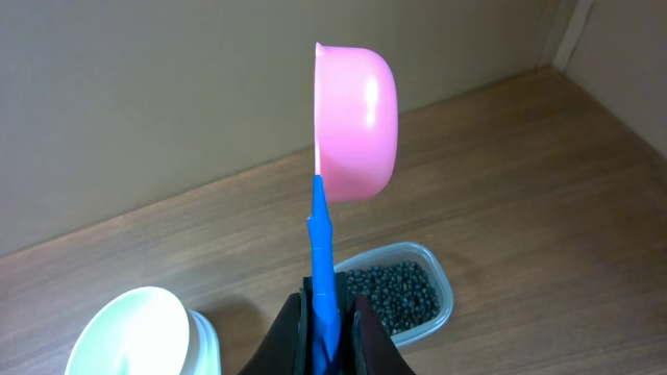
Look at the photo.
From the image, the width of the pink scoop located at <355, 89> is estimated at 3.4 cm.
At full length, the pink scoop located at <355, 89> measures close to 6.6 cm.
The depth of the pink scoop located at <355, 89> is 13.6 cm.
